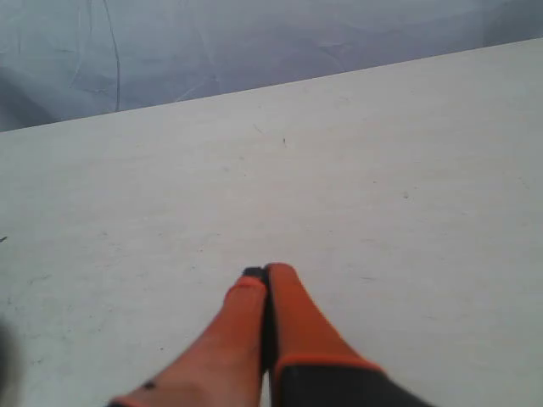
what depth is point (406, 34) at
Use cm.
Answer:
approx. 68.6 centimeters
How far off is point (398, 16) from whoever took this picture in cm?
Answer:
approx. 67.0 centimeters
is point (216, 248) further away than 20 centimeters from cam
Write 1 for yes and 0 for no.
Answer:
1
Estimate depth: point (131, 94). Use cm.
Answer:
approx. 81.6 centimeters
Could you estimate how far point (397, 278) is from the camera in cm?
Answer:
approx. 31.6 centimeters
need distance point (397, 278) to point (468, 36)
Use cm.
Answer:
approx. 52.5 centimeters
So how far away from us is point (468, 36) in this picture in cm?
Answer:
approx. 67.6 centimeters
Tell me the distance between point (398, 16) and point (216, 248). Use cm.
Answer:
approx. 50.2 centimeters
